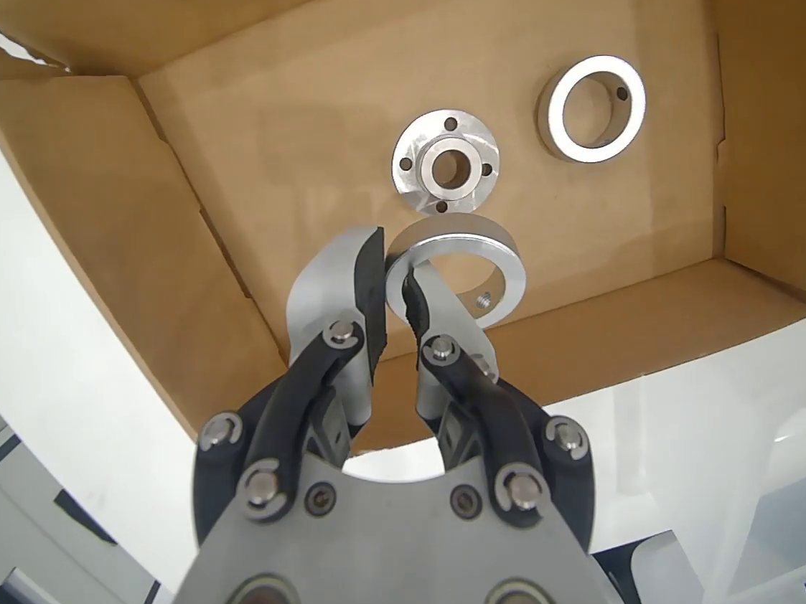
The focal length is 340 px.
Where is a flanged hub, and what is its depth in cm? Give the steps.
Position in the image: (417, 152)
Edge pixels: (392, 164), (499, 158)
Span in the image = √((499 - 392)² + (164 - 158)²) = 107 px
Real span ≈ 5.6 cm
Depth = focal length × real span / span in the image = 340 × 5.6 / 107 = 17.8 cm
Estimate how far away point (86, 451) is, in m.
0.258
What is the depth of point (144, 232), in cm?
15.6
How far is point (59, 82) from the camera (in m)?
0.133
